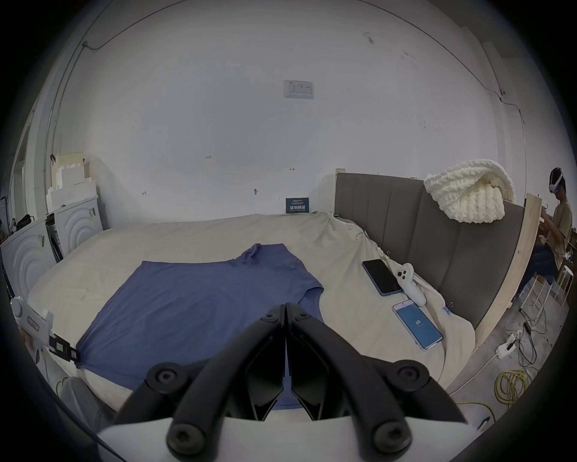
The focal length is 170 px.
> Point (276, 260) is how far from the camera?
The camera is separated from point (276, 260) by 59.4 cm.
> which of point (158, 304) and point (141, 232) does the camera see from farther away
Of point (158, 304) and point (141, 232), the one sitting further away is point (141, 232).
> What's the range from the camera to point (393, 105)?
From the viewpoint of this photo, point (393, 105) is 106.7 cm away.
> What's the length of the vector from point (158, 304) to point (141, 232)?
distance from point (158, 304) to point (141, 232) is roughly 87.8 cm
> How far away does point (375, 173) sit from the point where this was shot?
In camera coordinates, point (375, 173) has a depth of 127.1 cm.
